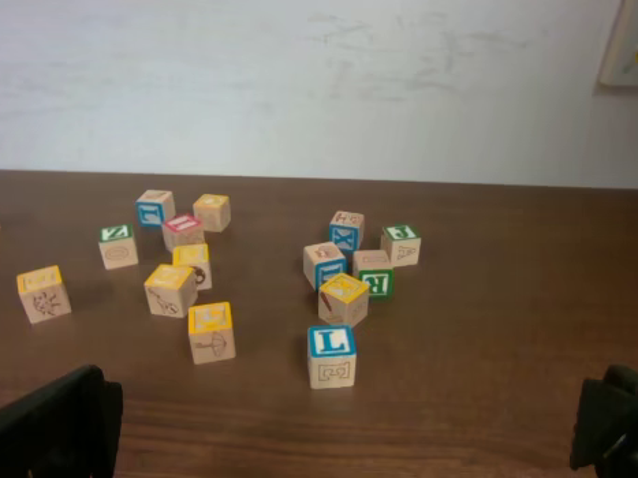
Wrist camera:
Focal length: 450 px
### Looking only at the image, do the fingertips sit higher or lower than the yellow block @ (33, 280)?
lower

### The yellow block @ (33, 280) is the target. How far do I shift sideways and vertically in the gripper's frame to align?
left 0.243 m / down 0.117 m

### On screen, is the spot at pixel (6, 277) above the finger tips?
yep

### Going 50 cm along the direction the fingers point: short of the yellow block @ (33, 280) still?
nope

